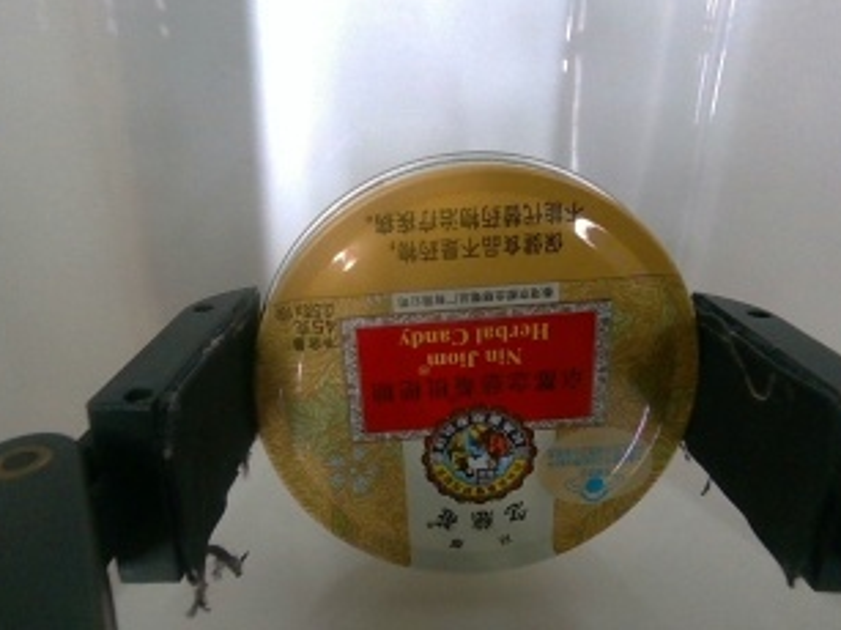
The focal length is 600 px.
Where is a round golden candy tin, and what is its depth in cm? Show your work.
Pixel: (478, 341)
Edges: (258, 361), (694, 361)
Size in pixels = 694 - 258 = 436 px
True size ≈ 6.4 cm
Depth = focal length · true size / size in pixels = 600 · 6.4 / 436 = 8.8 cm
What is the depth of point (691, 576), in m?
0.22
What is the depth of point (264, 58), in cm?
13.9
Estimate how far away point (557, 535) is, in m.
0.09
